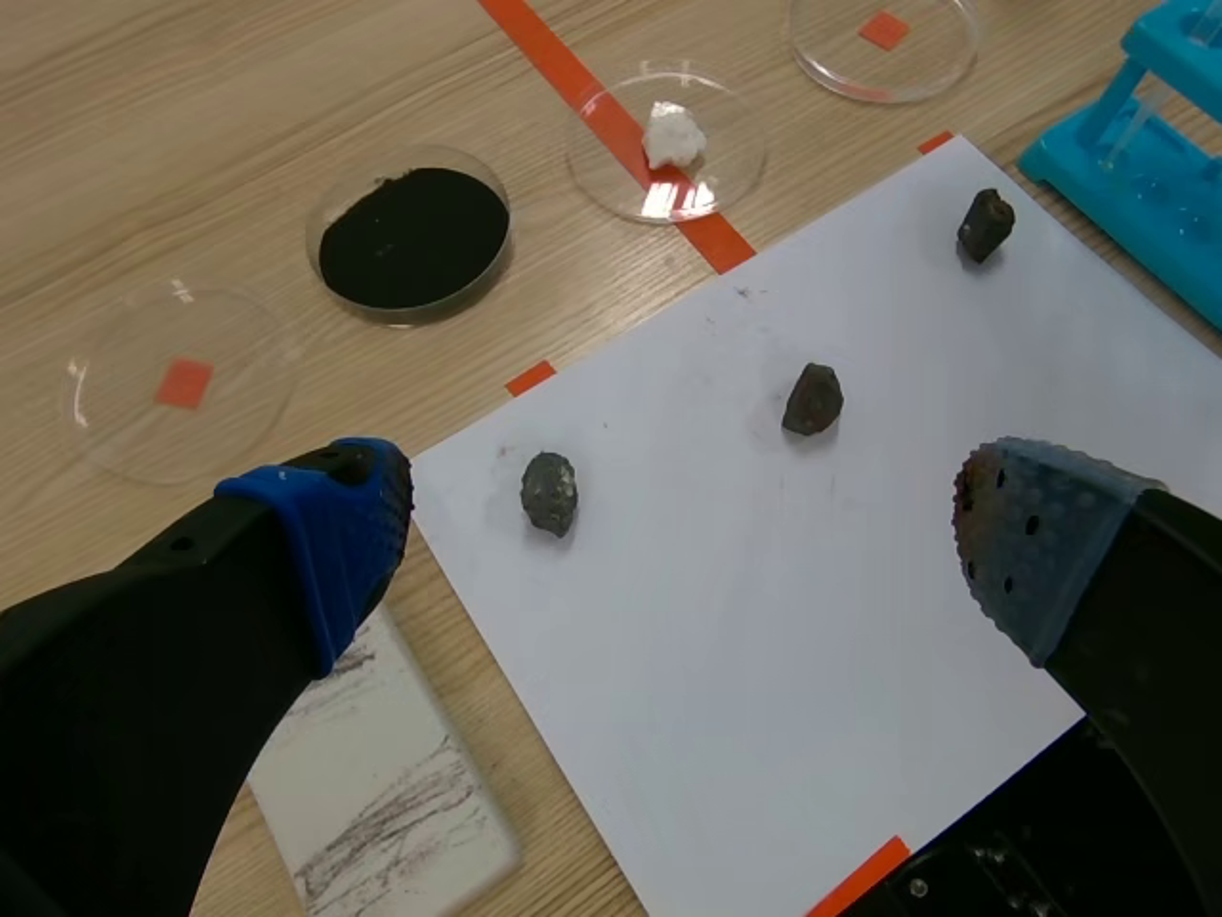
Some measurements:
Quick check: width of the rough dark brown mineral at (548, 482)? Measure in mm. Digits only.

19

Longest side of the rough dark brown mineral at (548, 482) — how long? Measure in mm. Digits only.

27

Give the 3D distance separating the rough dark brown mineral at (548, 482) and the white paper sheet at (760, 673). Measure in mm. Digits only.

97

